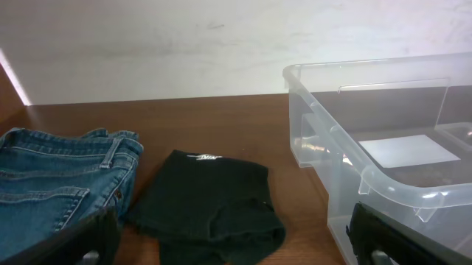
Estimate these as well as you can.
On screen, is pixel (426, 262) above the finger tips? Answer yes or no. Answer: No.
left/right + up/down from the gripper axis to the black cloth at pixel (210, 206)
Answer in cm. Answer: Left by 3.0 centimeters and down by 12.5 centimeters.
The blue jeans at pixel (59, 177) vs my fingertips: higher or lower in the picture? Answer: Higher.
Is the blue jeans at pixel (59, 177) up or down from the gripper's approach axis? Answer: Down.
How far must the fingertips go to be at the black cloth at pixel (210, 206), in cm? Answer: Approximately 19.0 centimeters.
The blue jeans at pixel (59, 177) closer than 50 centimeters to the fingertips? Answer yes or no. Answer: Yes
